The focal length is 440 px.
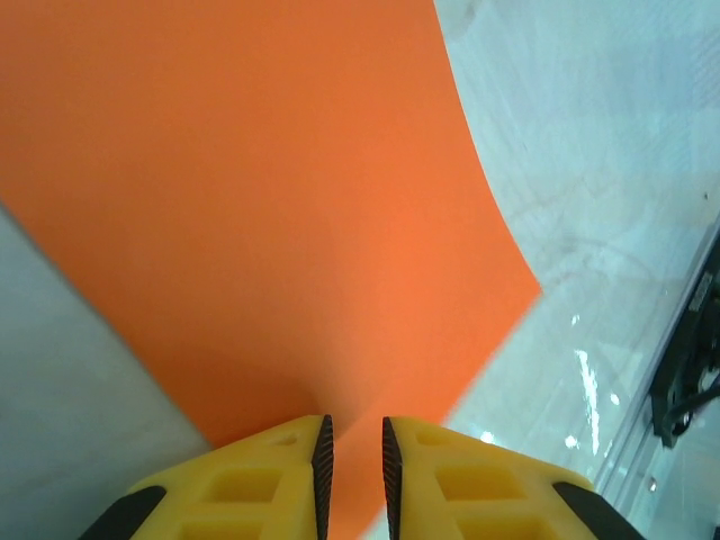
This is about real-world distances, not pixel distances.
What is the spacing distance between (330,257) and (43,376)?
52 mm

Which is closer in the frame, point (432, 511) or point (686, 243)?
point (432, 511)

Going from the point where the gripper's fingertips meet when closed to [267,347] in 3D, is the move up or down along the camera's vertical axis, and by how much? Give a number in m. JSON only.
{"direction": "up", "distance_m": 0.021}

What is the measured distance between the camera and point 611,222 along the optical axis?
19.6 centimetres

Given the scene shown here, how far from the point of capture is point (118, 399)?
6.7cm

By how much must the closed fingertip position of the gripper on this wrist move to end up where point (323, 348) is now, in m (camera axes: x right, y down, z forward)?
(-0.007, -0.019, 0.000)

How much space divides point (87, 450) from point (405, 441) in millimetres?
50

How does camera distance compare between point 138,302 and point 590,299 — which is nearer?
point 138,302

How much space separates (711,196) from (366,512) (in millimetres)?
360

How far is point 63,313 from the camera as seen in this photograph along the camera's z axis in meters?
0.061

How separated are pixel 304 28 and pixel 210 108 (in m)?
0.025

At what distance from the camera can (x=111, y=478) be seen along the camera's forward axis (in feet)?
0.224

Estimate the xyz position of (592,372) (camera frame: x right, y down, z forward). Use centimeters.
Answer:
(11.3, 4.8, 20.7)

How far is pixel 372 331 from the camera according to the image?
10.2 centimetres

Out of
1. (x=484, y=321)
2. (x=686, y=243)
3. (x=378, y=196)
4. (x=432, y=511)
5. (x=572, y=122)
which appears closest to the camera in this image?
(x=432, y=511)

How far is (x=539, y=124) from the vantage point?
14.1cm

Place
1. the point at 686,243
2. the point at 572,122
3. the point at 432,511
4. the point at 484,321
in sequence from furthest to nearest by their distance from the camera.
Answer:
1. the point at 686,243
2. the point at 572,122
3. the point at 484,321
4. the point at 432,511

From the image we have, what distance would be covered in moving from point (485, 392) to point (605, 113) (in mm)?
123

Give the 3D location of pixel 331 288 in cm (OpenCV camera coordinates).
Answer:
(-0.5, 0.4, 9.2)

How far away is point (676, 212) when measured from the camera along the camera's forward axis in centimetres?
26.8

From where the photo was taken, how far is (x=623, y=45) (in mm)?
178

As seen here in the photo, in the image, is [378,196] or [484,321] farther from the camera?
[484,321]

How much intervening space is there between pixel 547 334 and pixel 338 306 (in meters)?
0.108

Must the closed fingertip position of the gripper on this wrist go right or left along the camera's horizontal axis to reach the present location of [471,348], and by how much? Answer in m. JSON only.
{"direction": "right", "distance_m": 0.035}

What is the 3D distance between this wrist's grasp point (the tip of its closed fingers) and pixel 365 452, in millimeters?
16

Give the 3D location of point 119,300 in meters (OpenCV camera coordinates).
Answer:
(-0.035, 0.004, 0.065)

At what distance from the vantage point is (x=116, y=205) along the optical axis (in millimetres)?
63
